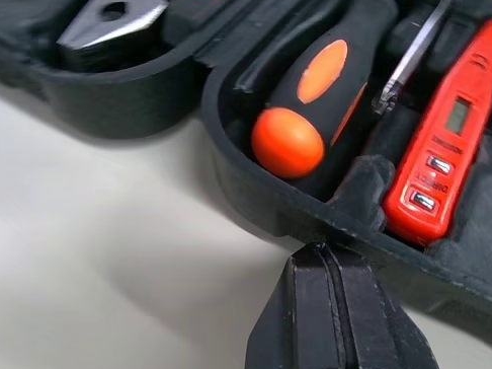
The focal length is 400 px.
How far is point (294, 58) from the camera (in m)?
0.119
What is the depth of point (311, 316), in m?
0.065
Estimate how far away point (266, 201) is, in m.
0.096
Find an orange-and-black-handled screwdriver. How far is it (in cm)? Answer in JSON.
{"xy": [313, 102], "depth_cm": 10.7}
